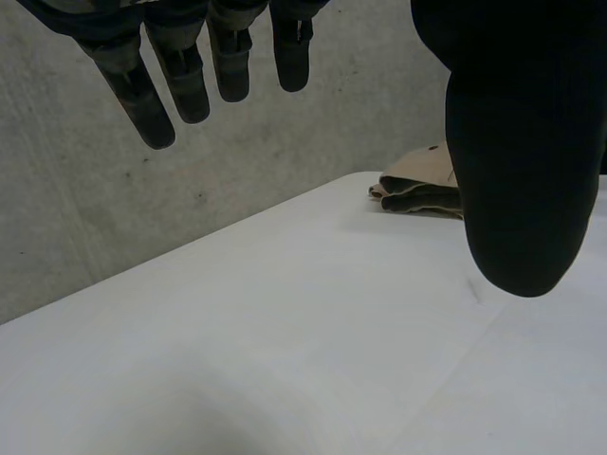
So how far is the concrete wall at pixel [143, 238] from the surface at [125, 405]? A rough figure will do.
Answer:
0.38 m
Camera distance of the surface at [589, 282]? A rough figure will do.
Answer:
0.35 m
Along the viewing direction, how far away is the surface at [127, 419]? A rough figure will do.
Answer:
0.30 m
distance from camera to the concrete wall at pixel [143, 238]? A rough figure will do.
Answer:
0.65 m
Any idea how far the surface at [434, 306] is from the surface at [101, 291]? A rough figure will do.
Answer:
0.49 m
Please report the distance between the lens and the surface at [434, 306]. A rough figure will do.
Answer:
0.36 m
